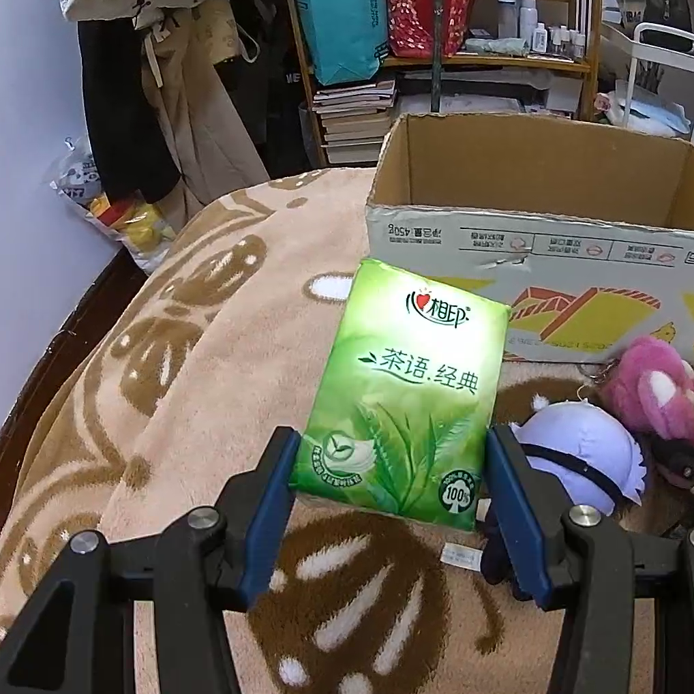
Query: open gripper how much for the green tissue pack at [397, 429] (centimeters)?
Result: 4.7 cm
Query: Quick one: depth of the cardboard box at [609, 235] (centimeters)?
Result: 17.9 cm
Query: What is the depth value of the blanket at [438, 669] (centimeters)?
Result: 15.6 cm
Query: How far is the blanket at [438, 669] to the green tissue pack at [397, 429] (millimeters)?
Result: 152 mm
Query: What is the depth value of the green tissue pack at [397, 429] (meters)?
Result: 0.107 m
